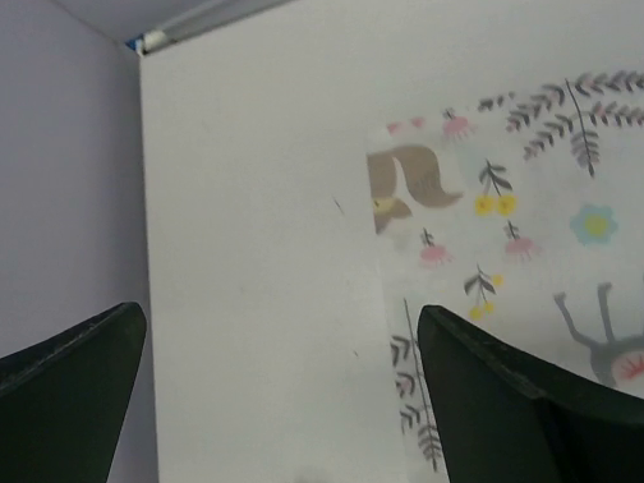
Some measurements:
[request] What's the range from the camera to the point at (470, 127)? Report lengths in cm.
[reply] Somewhere near 36.8 centimetres.
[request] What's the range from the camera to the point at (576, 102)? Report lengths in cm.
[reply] 34.3 centimetres or so.
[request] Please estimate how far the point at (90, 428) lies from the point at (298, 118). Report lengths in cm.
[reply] approx 34.9 centimetres
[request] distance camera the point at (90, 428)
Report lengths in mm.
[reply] I'd say 108 millimetres.
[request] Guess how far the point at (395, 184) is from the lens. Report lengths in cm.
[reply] Roughly 38.3 centimetres.
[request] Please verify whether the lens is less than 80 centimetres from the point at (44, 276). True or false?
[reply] True
